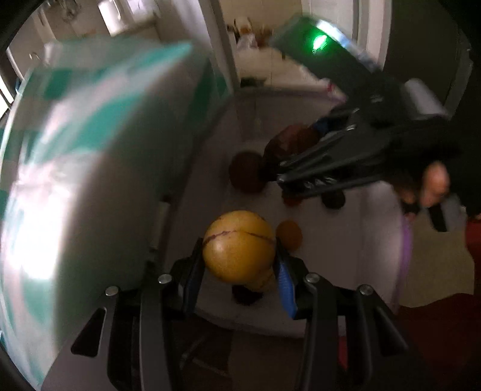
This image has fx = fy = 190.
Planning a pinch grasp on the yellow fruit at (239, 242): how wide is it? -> 3.9 cm
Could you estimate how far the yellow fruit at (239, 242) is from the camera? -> 8.9 cm
